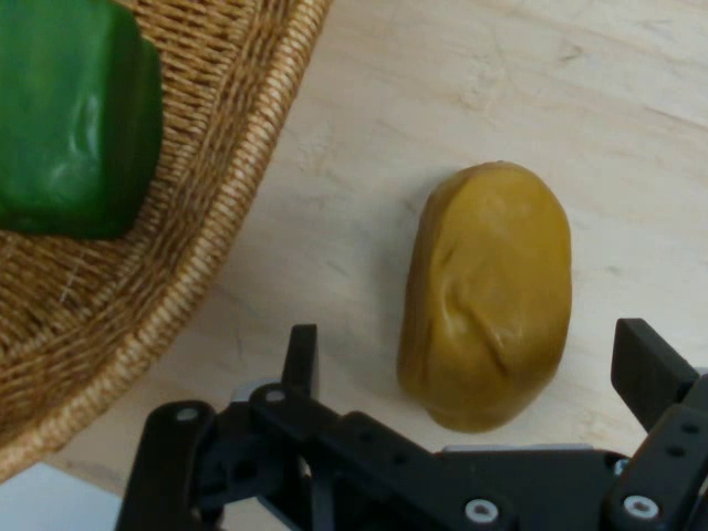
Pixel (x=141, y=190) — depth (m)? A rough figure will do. Pixel (x=141, y=190) sits about 0.26 m away.
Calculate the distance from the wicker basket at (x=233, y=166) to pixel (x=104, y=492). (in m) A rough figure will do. Looks like 0.15 m.
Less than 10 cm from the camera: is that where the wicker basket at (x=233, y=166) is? no
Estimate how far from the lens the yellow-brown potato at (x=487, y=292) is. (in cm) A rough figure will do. Its depth is about 22 cm.
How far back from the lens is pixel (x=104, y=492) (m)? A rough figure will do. The depth is 0.26 m.
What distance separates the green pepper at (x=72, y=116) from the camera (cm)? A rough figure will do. Its depth is about 21 cm.
